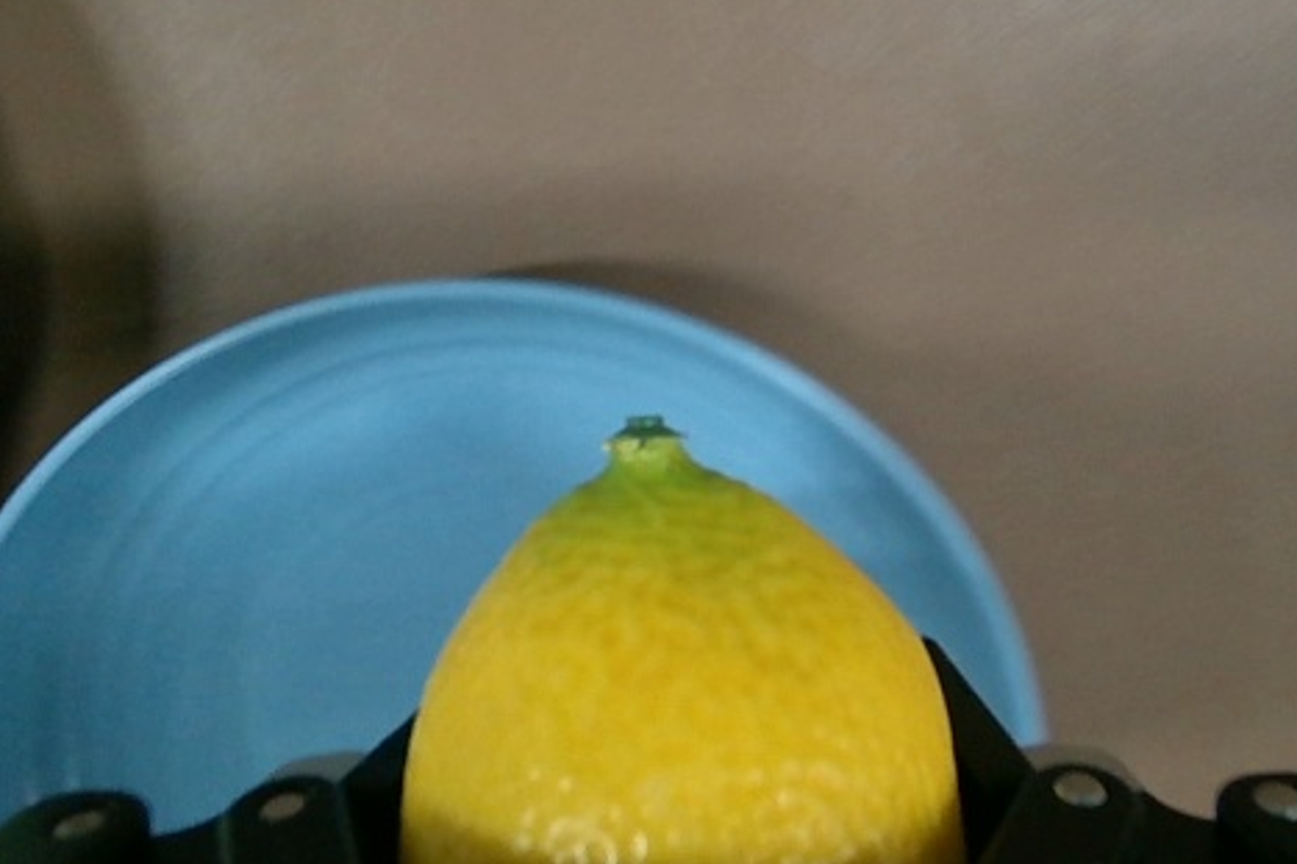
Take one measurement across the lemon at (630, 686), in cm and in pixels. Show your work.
Actual size ~ 5.2 cm
Edges: (429, 686), (937, 686)
Size in pixels = 937 - 429 = 508 px
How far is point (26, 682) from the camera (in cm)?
18.1
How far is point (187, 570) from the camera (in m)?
0.188
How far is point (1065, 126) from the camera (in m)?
0.198
